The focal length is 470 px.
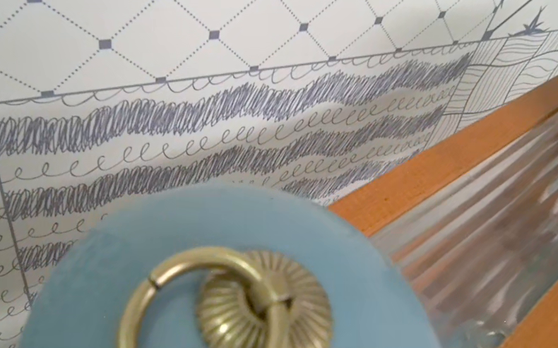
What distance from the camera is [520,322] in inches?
7.79

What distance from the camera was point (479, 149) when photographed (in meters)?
0.275

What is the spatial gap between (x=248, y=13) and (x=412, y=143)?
0.895ft

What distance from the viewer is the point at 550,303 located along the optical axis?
0.208 m

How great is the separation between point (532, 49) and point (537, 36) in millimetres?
16

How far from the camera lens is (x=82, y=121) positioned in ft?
0.963

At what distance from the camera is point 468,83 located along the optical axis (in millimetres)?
494

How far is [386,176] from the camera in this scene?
0.236 meters

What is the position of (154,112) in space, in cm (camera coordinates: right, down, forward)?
(-8.4, -3.8, 31.7)

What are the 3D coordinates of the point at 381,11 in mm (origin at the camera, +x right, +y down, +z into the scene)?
(74, -113, 363)

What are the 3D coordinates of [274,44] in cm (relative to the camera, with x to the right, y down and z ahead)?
(-0.4, -8.3, 33.2)

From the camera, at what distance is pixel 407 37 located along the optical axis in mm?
398

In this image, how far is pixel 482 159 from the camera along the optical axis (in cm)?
27.1

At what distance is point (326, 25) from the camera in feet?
1.131
